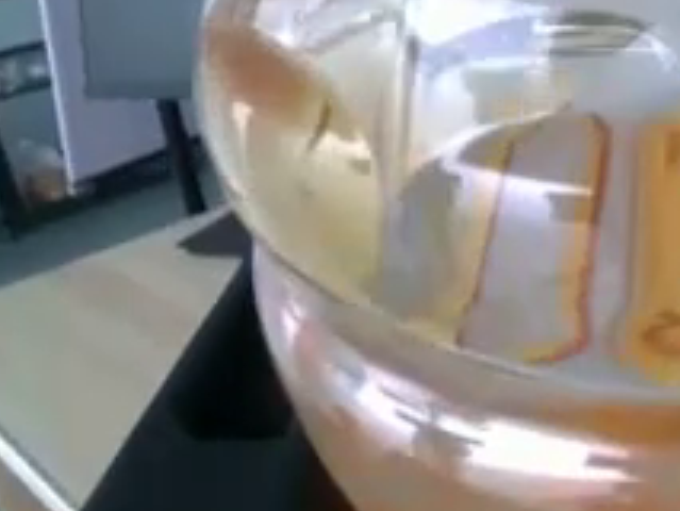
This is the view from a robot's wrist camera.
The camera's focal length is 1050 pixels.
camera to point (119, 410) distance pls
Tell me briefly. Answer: Seen from the camera, point (119, 410) lies at a depth of 666 millimetres.
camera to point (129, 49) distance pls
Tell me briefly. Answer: Seen from the camera, point (129, 49) lies at a depth of 1000 millimetres.
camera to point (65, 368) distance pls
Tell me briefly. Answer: Seen from the camera, point (65, 368) lies at a depth of 745 millimetres.
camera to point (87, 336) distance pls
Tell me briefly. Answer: Seen from the camera, point (87, 336) lies at a depth of 793 millimetres.
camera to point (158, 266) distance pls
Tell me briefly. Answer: Seen from the camera, point (158, 266) lies at a depth of 899 millimetres.
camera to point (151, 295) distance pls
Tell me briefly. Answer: Seen from the camera, point (151, 295) lies at a depth of 836 millimetres.
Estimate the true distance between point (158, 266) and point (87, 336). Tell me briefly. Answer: In the real scene, point (158, 266) and point (87, 336) are separated by 119 millimetres, point to point.
